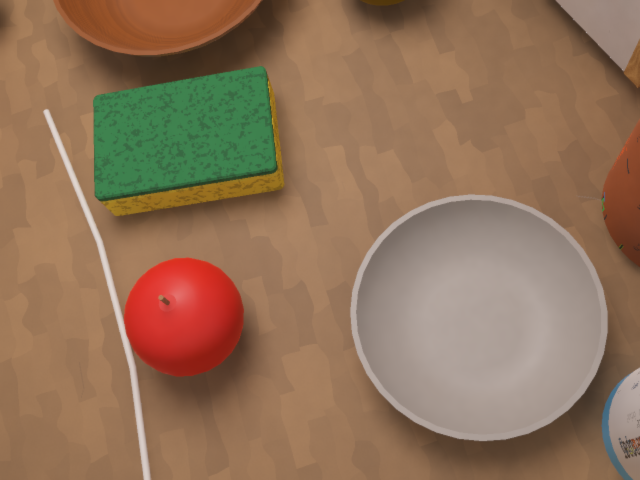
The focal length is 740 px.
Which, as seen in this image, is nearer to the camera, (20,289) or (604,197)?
(604,197)

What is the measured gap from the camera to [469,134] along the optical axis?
437 mm

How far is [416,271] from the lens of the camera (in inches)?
16.02

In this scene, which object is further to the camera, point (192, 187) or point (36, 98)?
point (36, 98)

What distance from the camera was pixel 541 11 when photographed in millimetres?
459

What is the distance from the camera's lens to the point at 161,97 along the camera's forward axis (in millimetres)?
438

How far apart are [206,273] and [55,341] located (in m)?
0.115

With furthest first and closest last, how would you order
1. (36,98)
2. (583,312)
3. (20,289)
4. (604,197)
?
(36,98) → (20,289) → (604,197) → (583,312)

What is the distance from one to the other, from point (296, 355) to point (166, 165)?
0.131m

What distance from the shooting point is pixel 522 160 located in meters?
0.428

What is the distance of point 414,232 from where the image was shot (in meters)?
0.402

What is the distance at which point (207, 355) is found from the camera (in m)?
0.371

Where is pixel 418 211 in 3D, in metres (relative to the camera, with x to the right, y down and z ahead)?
(0.053, -0.015, 0.396)

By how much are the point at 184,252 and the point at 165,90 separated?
0.319 ft

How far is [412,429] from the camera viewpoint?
1.264 ft

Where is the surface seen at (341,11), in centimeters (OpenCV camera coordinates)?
(1.4, -14.8, 47.8)

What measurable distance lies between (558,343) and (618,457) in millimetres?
61

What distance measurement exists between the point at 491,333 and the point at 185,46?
243 millimetres

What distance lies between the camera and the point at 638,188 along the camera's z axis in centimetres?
34.6

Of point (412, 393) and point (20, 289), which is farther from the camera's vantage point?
point (20, 289)

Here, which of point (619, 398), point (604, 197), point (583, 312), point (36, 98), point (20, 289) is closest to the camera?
point (619, 398)

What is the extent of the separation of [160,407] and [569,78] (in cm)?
30.5

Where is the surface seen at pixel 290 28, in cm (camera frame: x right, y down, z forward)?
(-1.9, -13.7, 47.9)
